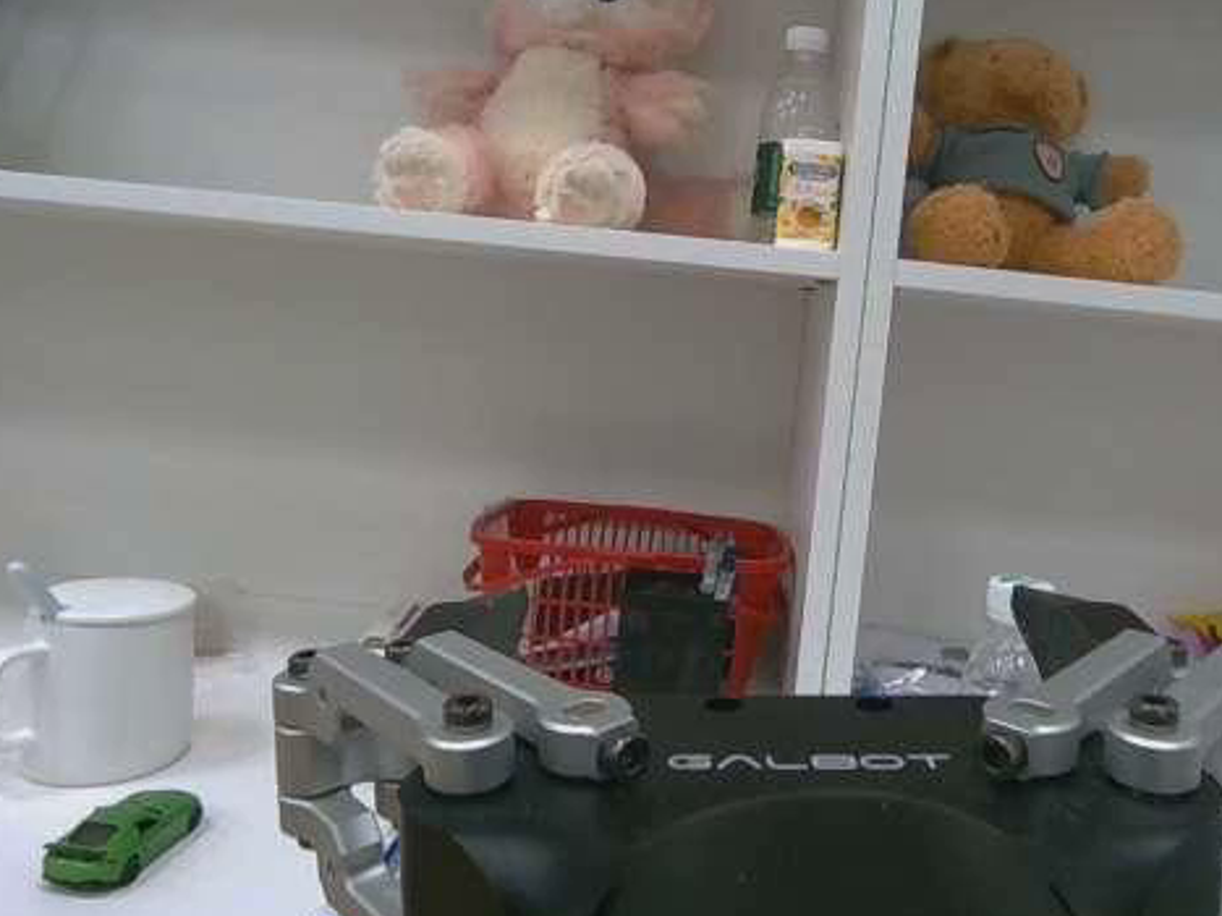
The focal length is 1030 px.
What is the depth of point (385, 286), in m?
0.920
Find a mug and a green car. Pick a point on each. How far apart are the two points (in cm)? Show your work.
Mug: pixel (100, 679), depth ≈ 55.5 cm
Green car: pixel (121, 836), depth ≈ 47.9 cm
Gap across the image ≈ 7.6 cm
Depth gap = 55.5 - 47.9 = 7.6 cm
Distance = √(gap across the image² + depth gap²) = √(7.6² + 7.6²) = 10.7 cm
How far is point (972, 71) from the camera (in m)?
0.835
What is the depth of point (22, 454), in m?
0.925
